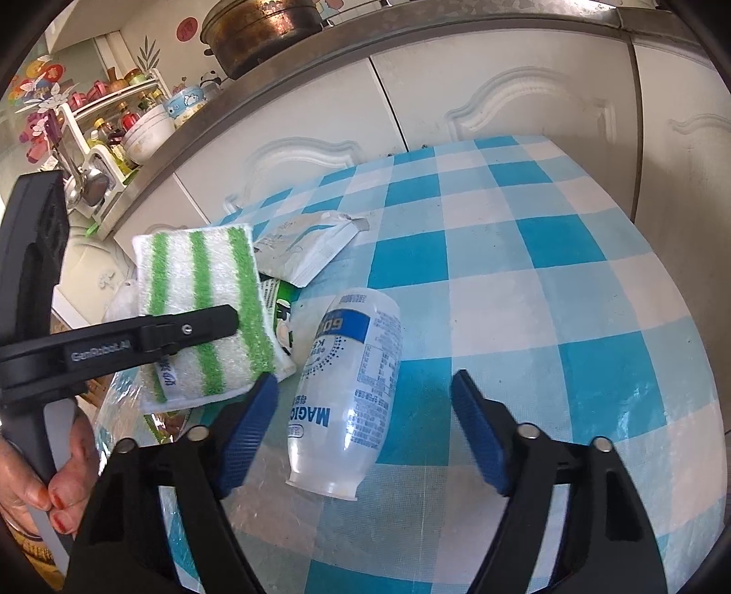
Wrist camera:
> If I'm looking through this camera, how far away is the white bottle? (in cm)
10.1 centimeters or so.
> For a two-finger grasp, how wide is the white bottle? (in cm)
Close to 4.0 centimeters.
